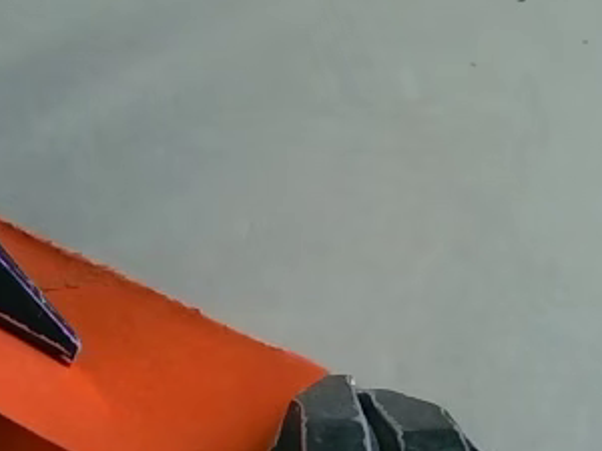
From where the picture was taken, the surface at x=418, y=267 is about 13 cm away.
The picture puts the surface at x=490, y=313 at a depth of 12 cm.
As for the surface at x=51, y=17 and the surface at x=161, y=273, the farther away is the surface at x=51, y=17.
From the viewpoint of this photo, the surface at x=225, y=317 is 12 cm away.
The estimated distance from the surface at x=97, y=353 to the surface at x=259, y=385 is 2 cm.
